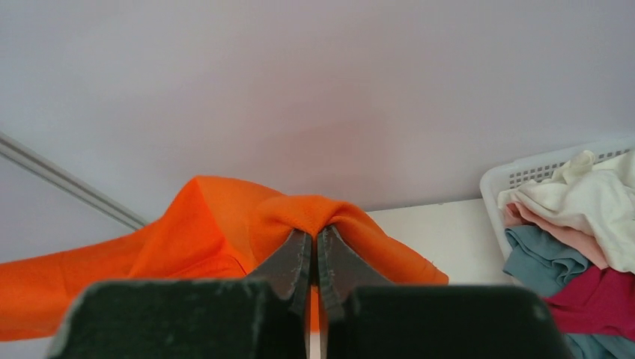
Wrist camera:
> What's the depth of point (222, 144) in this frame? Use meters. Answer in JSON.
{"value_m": 0.566}
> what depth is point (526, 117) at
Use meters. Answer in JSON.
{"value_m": 0.453}
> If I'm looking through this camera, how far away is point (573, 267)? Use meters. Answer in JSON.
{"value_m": 0.388}
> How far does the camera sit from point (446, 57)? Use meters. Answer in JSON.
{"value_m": 0.391}
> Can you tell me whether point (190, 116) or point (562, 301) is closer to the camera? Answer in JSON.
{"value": "point (562, 301)"}
